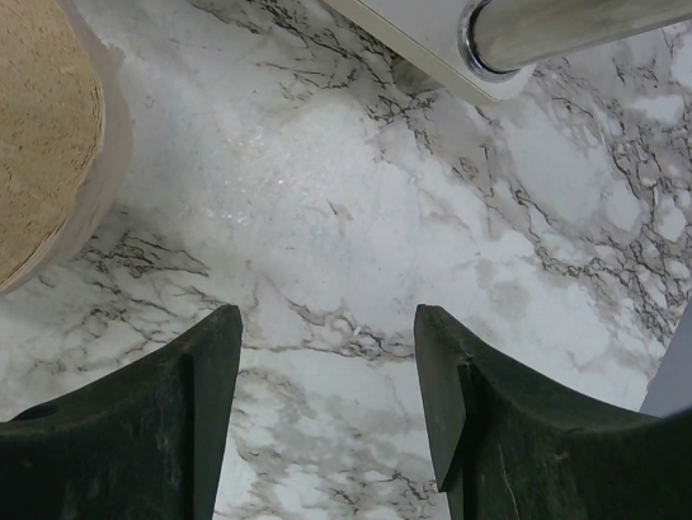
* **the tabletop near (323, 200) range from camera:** 24 cm.
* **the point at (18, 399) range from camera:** 21 cm.
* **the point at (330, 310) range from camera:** 25 cm.
